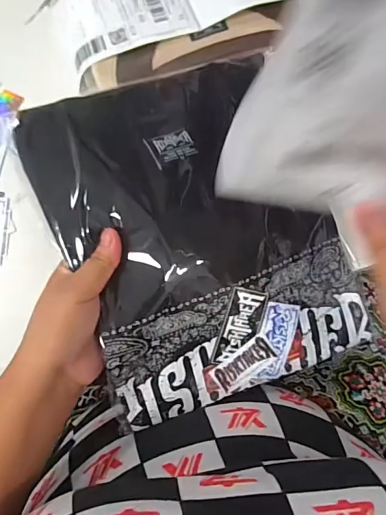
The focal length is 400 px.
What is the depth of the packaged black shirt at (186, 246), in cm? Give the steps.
Endpoints: (257, 55), (340, 423)
Physical size ≈ 29.8 cm
Size in the image = √((340 − 257)² + (423 − 55)²) = 377 px
Distance from the camera = focal length × physical size ÷ size in the image = 400 × 29.8 ÷ 377 = 31.6 cm
